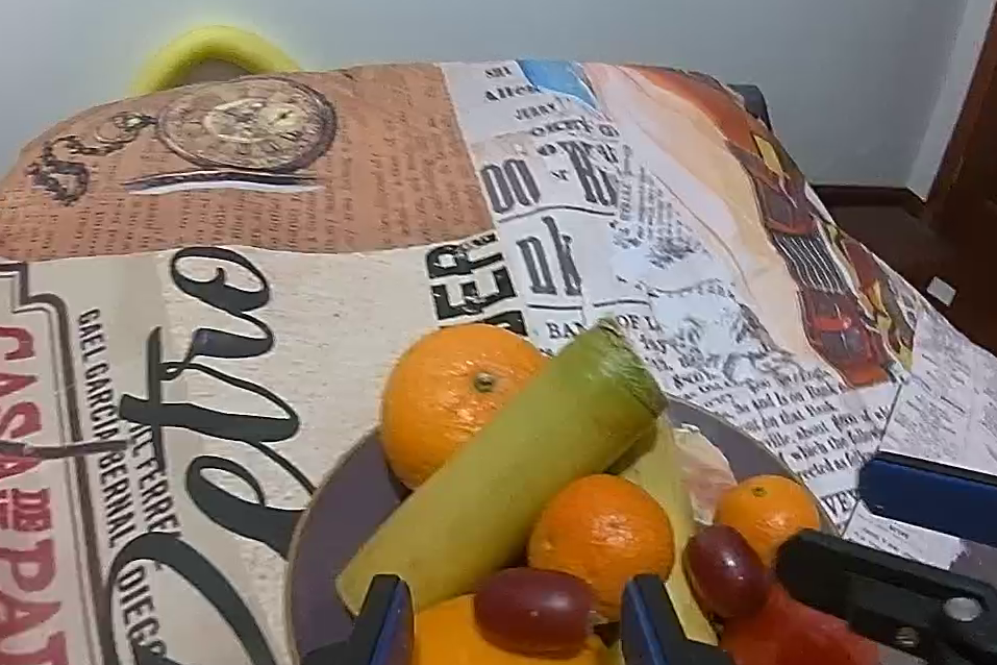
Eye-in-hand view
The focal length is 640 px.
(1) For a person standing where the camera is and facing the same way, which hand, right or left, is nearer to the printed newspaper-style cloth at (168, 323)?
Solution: Left.
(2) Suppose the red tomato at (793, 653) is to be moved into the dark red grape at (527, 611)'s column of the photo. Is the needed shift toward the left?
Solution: Yes.
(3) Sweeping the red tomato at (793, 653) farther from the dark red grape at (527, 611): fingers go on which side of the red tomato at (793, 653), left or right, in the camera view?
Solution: Left.
